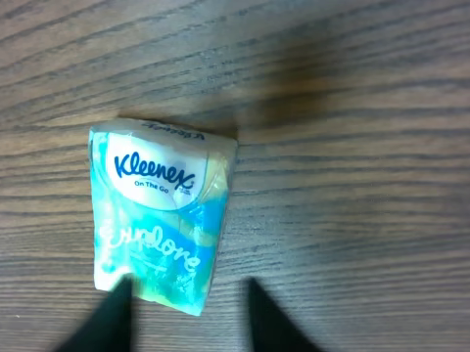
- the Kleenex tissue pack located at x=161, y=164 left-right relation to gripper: left
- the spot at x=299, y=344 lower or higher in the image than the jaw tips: lower
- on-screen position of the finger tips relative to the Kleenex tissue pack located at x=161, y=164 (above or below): below
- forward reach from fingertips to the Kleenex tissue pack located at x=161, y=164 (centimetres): 2.1
